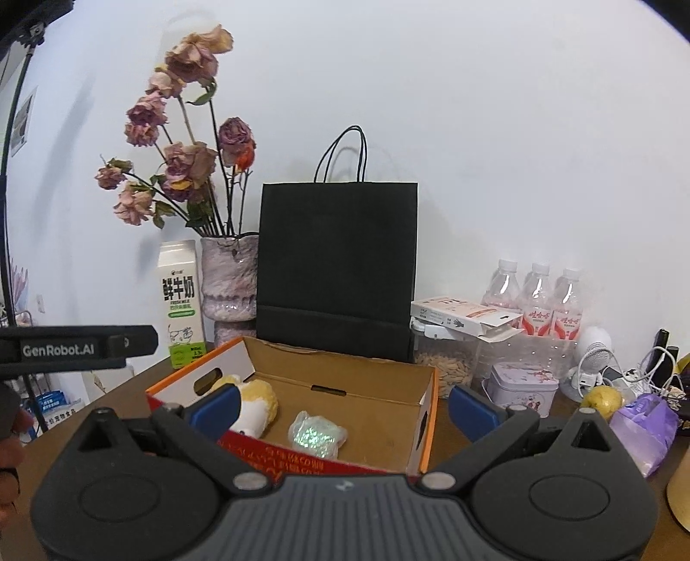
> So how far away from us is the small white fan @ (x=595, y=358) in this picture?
Approximately 43 centimetres
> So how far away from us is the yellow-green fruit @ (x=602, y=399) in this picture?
Approximately 35 centimetres
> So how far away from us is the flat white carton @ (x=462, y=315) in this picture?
Approximately 42 centimetres
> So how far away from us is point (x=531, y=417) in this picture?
Approximately 8 centimetres
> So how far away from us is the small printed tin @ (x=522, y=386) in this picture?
Approximately 41 centimetres
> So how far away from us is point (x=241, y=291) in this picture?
Approximately 52 centimetres
